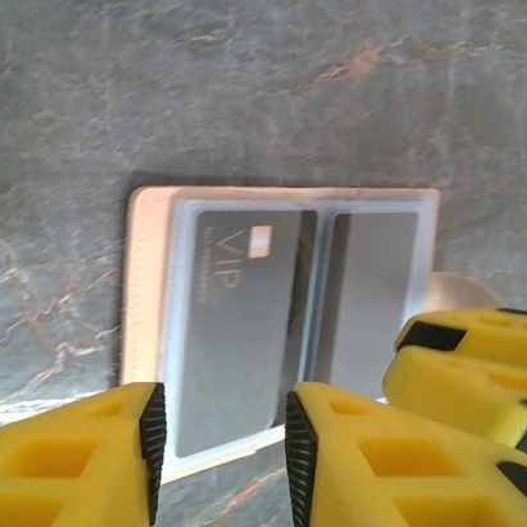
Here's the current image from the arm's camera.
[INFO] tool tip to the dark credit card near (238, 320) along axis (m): 0.075
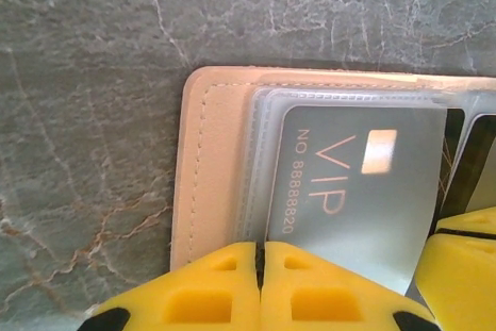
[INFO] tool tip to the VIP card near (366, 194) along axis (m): 0.017
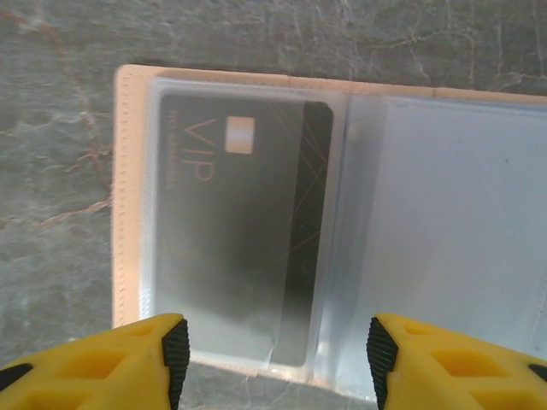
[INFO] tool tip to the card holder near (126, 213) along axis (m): 0.040
